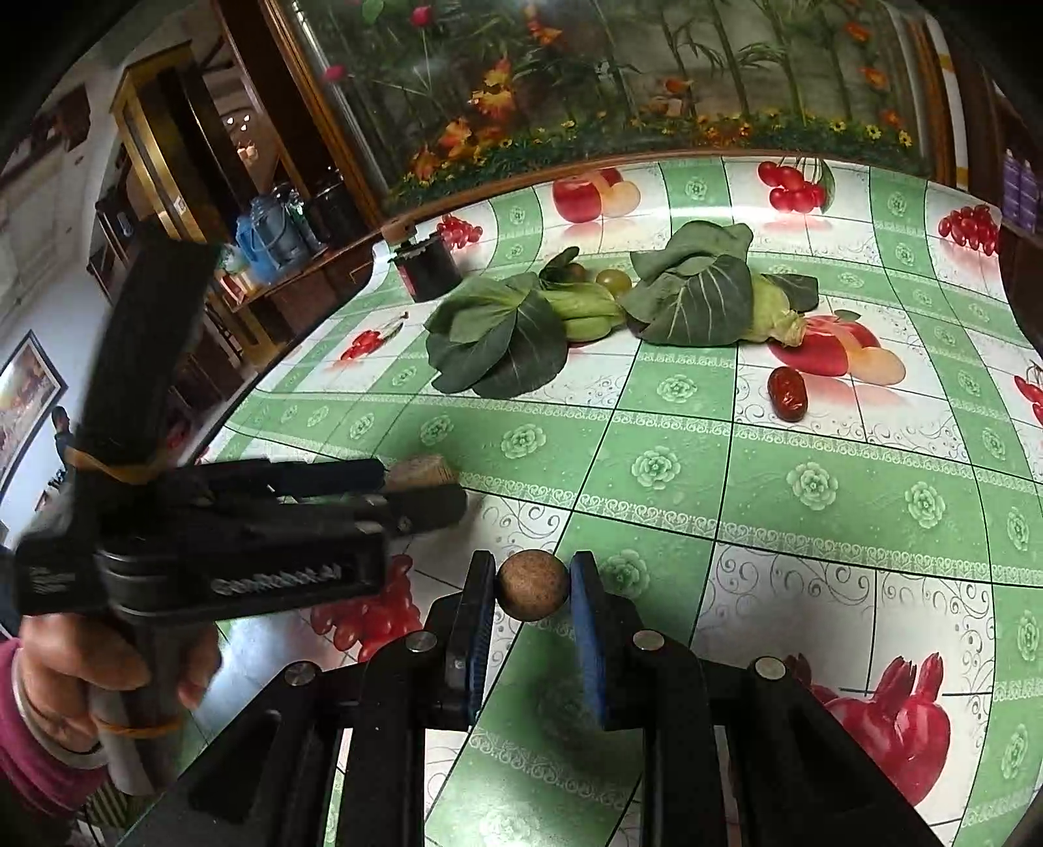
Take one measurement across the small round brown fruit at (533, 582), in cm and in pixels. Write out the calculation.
Actual size: about 2.2 cm
Opposite edges: (533, 549), (533, 622)
Size in pixels = 622 - 549 = 73 px
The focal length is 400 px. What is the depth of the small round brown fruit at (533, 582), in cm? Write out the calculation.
Depth = focal length * actual size / size in pixels = 400 * 2.2 / 73 = 12.1 cm
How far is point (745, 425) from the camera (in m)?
0.164
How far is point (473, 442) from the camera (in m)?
0.214
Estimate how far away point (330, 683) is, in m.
0.068
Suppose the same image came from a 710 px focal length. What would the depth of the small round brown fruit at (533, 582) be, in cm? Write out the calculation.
Depth = focal length * actual size / size in pixels = 710 * 2.2 / 73 = 21.4 cm
